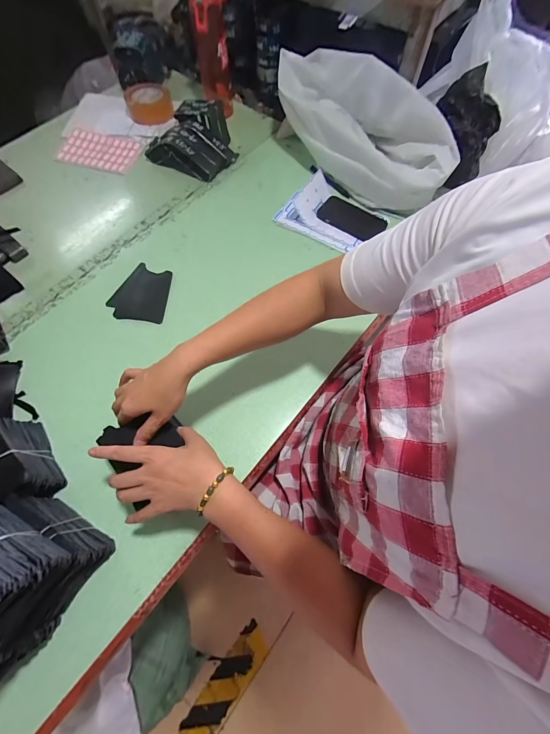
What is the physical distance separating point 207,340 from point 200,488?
0.17 metres

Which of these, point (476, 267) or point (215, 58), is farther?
point (215, 58)

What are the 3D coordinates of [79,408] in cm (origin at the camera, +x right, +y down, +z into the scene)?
(-33.2, 7.0, 52.3)

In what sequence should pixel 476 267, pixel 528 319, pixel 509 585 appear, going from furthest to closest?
1. pixel 476 267
2. pixel 528 319
3. pixel 509 585

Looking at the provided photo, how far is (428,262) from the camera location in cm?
27.2

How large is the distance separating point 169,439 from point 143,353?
0.759 ft

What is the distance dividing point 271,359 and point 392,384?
1.050ft

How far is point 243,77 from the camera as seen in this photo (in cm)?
89.2

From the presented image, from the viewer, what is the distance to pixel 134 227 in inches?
27.58

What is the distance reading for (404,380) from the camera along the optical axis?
25.8cm

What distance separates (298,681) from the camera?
0.96 meters

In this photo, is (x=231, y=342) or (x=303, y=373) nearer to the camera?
(x=231, y=342)

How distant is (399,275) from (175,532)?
450 mm

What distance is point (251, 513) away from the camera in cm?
32.7

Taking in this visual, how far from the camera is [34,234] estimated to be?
2.219 feet

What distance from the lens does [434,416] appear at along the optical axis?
22.3 cm

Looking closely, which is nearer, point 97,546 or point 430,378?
point 430,378

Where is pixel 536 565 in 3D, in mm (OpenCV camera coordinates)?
(136, 103, 160)

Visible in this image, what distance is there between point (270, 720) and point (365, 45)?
171.3 centimetres

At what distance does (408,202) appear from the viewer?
661 millimetres

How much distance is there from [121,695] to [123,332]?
0.85m

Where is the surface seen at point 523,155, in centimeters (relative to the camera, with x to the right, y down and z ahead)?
(50.0, -42.4, 62.0)

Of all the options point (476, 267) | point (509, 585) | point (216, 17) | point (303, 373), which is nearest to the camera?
point (509, 585)
